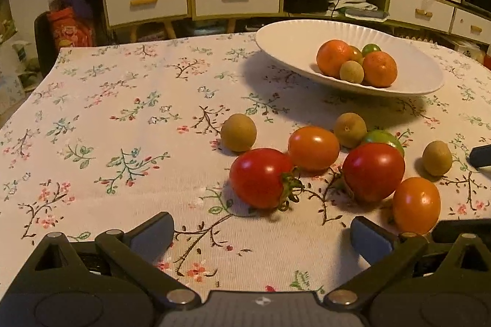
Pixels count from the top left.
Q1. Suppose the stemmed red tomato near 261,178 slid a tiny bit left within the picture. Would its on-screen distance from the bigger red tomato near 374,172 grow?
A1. yes

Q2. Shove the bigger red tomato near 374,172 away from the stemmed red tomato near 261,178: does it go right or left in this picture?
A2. right

